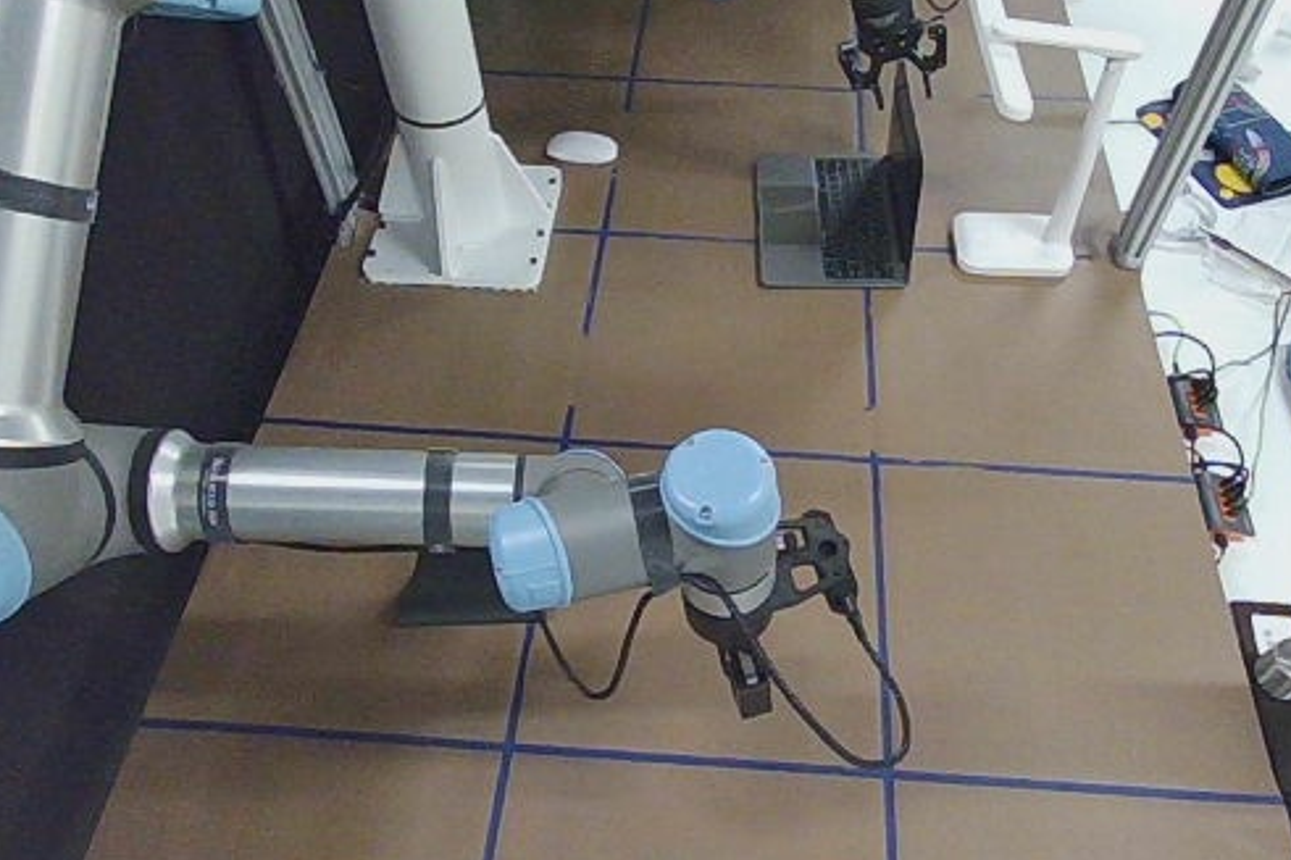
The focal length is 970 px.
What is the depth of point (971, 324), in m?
1.38
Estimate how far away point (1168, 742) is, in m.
1.03
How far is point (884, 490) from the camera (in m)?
1.21
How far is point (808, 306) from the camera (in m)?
1.40
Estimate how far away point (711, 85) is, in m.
1.70
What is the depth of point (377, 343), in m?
1.35
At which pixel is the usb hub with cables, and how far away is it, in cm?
(1195, 390), 139.3 cm
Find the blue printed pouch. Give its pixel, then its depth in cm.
(1247, 151), 171.9 cm
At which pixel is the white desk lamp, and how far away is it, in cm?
(1042, 243), 144.2 cm
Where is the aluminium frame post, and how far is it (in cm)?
(1205, 114), 122.4 cm
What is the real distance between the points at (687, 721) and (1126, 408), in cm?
72.1
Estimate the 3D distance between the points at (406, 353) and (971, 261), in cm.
82.9
